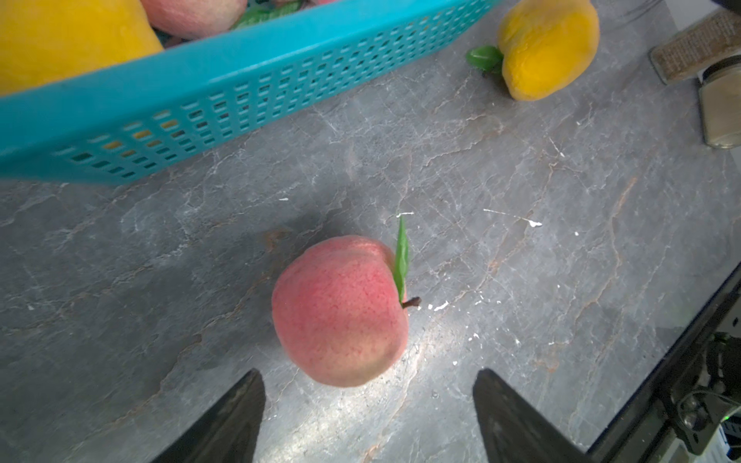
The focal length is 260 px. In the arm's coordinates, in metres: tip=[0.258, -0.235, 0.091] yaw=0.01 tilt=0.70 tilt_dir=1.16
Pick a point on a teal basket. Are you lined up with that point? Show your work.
Teal basket: pixel (106, 126)
Spot straight below the gripper: (354, 365)
Error right in the image ≈ -0.078 m
Error up in the image ≈ 0.073 m
Image right, in the arm's axes = (cos(yaw), sin(yaw)) = (cos(0.01), sin(0.01)) = (1.000, 0.010)
Image up, in the arm's axes = (-sin(yaw), cos(yaw)) = (-0.010, 1.000)
Move = error right * image right + error up * image up = -0.078 * (1.000, 0.010) + 0.073 * (-0.010, 1.000) = (-0.079, 0.072) m
New position = tip + move = (0.258, -0.235) + (-0.079, 0.072) = (0.179, -0.163) m
Length of the move = sqrt((-0.079)^2 + 0.072^2) = 0.107 m
Lined up (within 0.02 m)? 0.107 >= 0.02, so no
